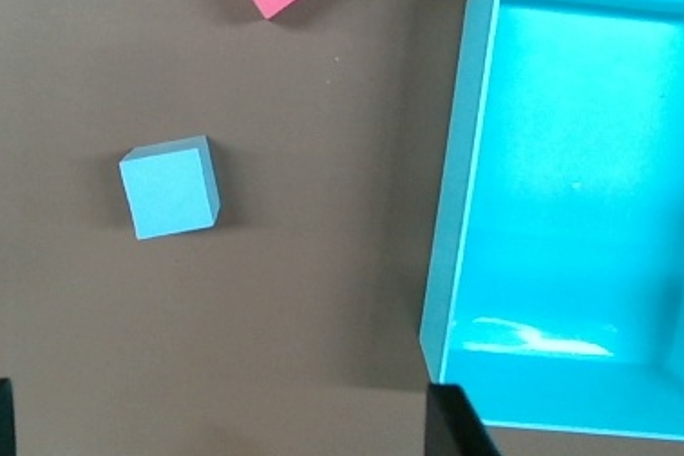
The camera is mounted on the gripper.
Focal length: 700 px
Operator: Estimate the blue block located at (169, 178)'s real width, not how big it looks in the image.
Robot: about 64 millimetres
